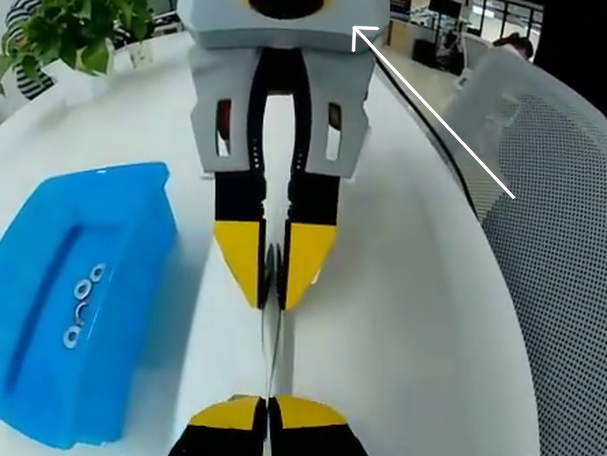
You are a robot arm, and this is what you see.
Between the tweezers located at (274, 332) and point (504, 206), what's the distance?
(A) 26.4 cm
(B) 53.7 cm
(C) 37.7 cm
(A) 26.4 cm
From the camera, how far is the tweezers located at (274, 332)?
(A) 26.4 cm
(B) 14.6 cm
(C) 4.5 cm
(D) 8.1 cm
(B) 14.6 cm
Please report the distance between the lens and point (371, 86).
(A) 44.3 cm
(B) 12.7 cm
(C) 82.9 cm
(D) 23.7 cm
(A) 44.3 cm
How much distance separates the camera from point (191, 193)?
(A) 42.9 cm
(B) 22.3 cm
(B) 22.3 cm
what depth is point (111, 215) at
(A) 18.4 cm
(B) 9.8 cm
(A) 18.4 cm
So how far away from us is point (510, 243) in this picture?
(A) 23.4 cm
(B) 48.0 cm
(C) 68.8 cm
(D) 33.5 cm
(A) 23.4 cm
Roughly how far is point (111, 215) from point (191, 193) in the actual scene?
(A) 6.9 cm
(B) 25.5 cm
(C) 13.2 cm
(A) 6.9 cm
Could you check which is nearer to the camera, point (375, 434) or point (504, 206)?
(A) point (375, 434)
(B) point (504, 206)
(A) point (375, 434)
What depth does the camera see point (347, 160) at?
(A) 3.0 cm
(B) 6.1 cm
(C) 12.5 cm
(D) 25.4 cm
(C) 12.5 cm
